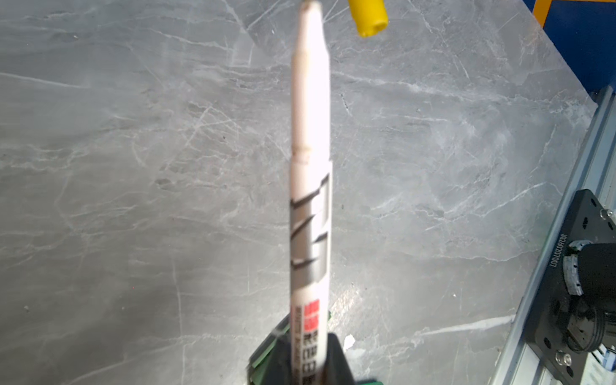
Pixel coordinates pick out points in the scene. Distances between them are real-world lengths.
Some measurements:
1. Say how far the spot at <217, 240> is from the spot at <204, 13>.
~0.152 m.
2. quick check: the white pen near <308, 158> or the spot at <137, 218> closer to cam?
The white pen near <308, 158>.
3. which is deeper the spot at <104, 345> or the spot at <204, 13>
The spot at <204, 13>.
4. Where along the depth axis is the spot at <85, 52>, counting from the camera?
~0.170 m.
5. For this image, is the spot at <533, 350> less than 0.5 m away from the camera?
Yep.
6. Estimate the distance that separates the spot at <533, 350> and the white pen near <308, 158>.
~0.320 m.
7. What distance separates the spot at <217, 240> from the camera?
~0.178 m.
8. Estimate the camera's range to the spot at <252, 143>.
~0.199 m.
